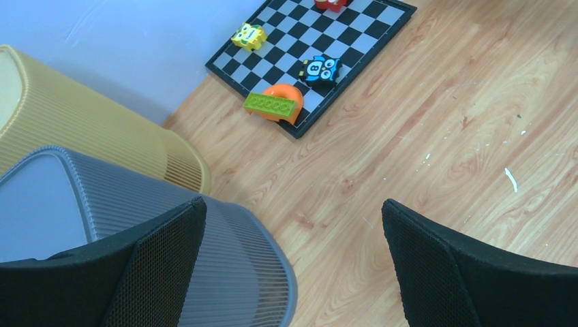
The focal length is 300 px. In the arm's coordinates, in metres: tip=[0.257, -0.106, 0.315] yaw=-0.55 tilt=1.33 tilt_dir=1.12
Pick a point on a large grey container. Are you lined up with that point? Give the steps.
Large grey container: pixel (95, 197)
Spot straight below the gripper: (376, 267)
Error right in the image ≈ -0.170 m
Error up in the image ≈ 0.025 m
Image right, in the arm's axes = (cos(yaw), sin(yaw)) = (cos(-0.55), sin(-0.55)) = (0.853, -0.523)
Image up, in the arm's axes = (-sin(yaw), cos(yaw)) = (0.523, 0.853)
Move = error right × image right + error up × image up = -0.170 × (0.853, -0.523) + 0.025 × (0.523, 0.853) = (-0.132, 0.110) m
Target = tip + move = (0.257, -0.106) + (-0.132, 0.110) = (0.125, 0.004) m
Distance to move = √((-0.132)² + 0.110²) = 0.172 m
Lined up (within 0.02 m)? 0.172 ≥ 0.02, so no
